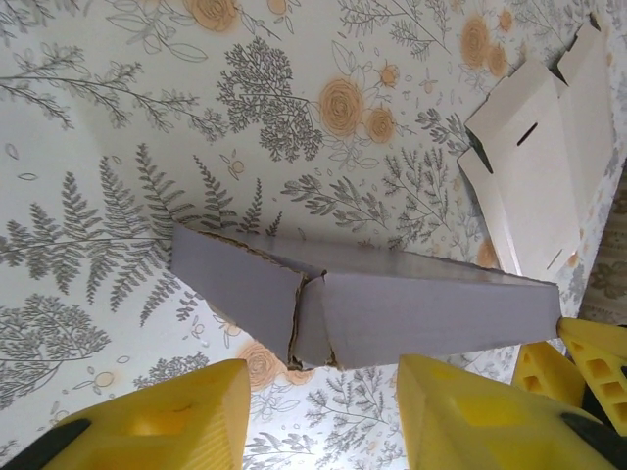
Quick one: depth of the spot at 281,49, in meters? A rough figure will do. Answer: 0.24 meters
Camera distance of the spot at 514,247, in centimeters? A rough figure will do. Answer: 43 centimeters
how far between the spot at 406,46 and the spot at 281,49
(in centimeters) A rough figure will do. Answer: 12 centimeters
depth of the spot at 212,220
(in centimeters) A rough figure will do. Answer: 23 centimeters
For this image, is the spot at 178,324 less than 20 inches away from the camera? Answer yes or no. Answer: yes
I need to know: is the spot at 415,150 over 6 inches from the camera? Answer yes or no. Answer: yes
